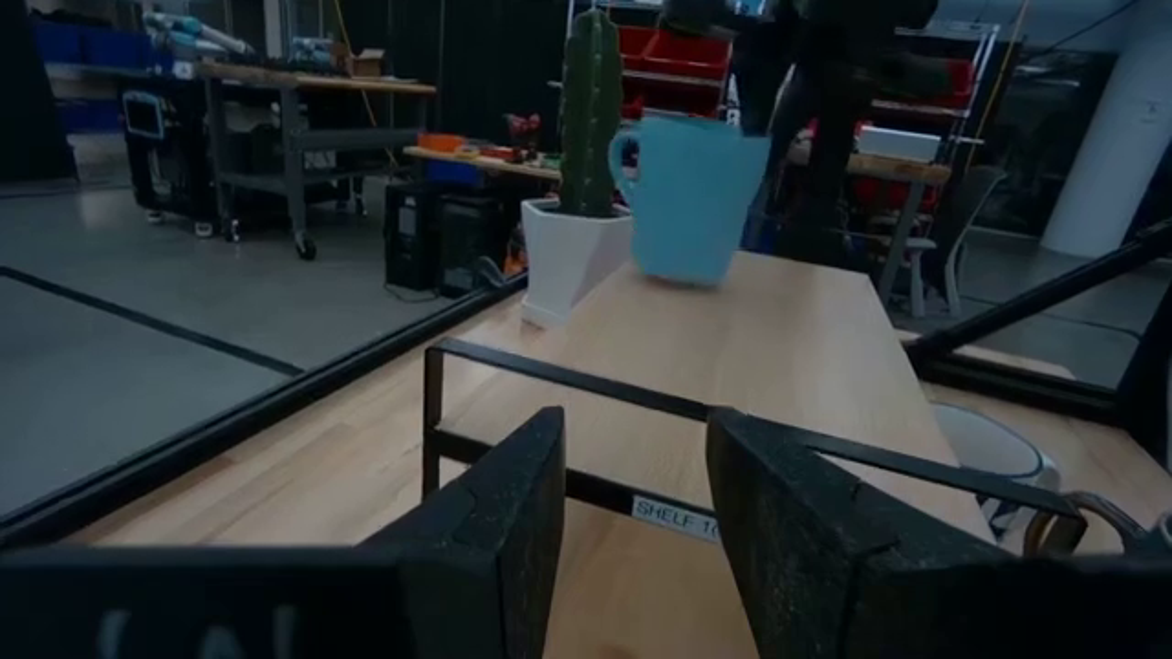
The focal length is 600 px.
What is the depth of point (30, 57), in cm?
366.5
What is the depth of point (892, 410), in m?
0.283
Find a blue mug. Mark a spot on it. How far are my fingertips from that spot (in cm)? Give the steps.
Where the fingertips would meet: at (645, 438), depth ≈ 11.0 cm
Blue mug: at (702, 163), depth ≈ 38.4 cm
Ahead = object depth - fingertip depth = 38.4 - 11.0 = 27.4 cm
Right of the fingertips ≈ 6.3 cm
Down from the fingertips ≈ -13.0 cm
Total distance = √(ahead² + right² + down²) = √(27.4² + 6.3² + (-13.0)²) = 31.0 cm
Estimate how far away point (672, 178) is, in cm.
39.3
